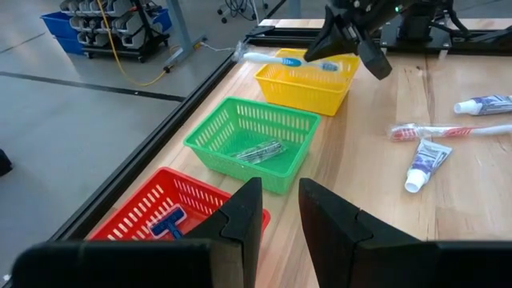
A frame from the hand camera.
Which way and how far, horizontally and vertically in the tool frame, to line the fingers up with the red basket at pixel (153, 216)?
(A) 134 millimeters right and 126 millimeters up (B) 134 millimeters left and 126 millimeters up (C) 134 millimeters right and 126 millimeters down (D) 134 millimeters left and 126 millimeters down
(D) 134 millimeters left and 126 millimeters down

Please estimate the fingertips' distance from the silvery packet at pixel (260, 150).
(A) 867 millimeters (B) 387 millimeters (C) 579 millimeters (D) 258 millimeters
(D) 258 millimeters

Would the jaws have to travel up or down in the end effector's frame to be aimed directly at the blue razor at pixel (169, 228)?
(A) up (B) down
(B) down

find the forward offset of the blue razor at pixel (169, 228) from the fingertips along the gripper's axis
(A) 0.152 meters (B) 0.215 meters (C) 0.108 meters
(A) 0.152 meters

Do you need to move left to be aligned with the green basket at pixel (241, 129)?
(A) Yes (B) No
(A) Yes

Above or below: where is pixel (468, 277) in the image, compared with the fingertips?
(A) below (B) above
(A) below

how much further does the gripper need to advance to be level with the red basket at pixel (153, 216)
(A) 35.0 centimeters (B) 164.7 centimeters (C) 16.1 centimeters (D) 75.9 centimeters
(C) 16.1 centimeters

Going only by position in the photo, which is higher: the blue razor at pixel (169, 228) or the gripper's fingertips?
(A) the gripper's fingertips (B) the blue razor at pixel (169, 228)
(A) the gripper's fingertips

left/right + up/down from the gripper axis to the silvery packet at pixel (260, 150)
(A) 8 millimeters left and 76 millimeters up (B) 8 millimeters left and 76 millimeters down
(B) 8 millimeters left and 76 millimeters down

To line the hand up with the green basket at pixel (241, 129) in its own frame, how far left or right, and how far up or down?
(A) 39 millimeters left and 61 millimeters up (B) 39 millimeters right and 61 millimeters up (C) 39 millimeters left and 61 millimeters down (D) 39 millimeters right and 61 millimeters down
(C) 39 millimeters left and 61 millimeters down

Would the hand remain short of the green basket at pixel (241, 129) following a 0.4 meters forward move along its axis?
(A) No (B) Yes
(A) No

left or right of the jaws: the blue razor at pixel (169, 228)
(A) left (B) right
(A) left

